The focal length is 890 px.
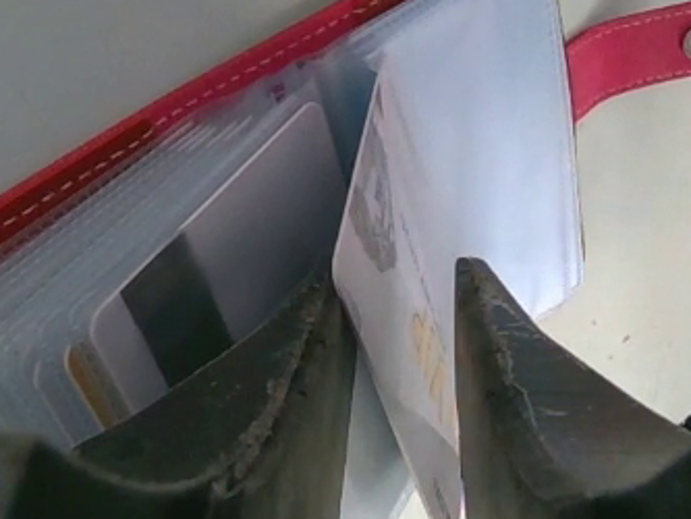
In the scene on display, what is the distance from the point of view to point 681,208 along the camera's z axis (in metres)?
0.284

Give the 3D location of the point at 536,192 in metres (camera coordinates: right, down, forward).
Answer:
(0.044, -0.015, 0.200)

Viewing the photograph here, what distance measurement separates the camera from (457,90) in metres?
0.170

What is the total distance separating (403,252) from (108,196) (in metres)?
0.050

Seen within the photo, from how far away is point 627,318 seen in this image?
0.913ft

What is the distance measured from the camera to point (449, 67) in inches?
6.59

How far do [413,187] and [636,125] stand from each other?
11.1cm

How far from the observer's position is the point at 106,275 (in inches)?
4.57

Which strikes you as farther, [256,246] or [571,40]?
[571,40]

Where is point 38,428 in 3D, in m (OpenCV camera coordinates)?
(-0.039, 0.021, 0.119)

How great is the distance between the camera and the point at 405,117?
161mm

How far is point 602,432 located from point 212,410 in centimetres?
3.6

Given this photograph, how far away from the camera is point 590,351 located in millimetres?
266

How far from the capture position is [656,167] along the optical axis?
0.263 m

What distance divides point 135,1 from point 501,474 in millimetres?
89

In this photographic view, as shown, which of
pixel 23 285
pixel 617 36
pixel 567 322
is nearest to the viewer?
pixel 23 285

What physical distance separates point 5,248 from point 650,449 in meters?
0.089

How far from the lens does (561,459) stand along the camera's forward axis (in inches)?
2.73

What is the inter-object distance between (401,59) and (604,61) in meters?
0.084

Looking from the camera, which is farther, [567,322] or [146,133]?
[567,322]

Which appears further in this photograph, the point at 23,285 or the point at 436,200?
the point at 436,200

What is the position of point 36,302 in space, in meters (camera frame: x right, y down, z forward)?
(-0.038, 0.005, 0.113)

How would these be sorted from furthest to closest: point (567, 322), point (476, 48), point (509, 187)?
point (567, 322) → point (509, 187) → point (476, 48)
